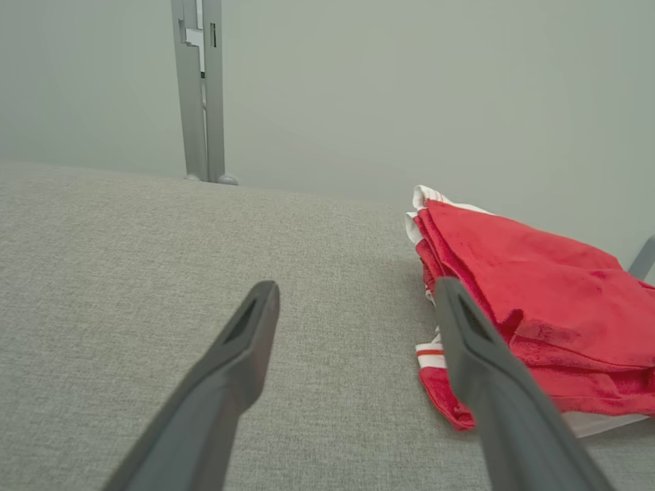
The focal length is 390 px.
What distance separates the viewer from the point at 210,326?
0.821ft

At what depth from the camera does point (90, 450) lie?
18.0cm

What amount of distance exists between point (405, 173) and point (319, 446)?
25.49 inches

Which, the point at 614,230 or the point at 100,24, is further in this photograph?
the point at 614,230

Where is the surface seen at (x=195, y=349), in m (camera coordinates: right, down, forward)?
(-0.078, 0.062, 0.234)

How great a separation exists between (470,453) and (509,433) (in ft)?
0.538

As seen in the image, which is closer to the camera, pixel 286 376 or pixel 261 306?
pixel 261 306

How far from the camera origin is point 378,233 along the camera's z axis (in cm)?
39.1

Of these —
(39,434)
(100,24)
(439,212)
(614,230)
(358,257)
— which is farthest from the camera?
(614,230)

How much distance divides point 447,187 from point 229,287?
1.981ft

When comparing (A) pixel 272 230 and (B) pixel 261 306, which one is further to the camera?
(A) pixel 272 230

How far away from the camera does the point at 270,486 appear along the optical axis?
0.580 feet

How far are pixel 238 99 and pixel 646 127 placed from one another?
0.754 metres

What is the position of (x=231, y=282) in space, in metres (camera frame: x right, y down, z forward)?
(-0.070, 0.027, 0.290)

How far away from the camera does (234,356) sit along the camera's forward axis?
83 mm

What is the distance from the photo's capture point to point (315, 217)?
409 millimetres

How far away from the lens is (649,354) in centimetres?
20.4

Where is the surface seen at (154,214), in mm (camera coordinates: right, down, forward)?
(-157, -28, 365)

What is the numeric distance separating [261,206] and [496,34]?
0.517 meters

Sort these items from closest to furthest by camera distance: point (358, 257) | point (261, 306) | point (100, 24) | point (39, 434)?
point (261, 306) → point (39, 434) → point (358, 257) → point (100, 24)

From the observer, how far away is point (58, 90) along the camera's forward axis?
70.2 cm

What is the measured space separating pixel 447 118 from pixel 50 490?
73.0cm

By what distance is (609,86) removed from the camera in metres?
0.674
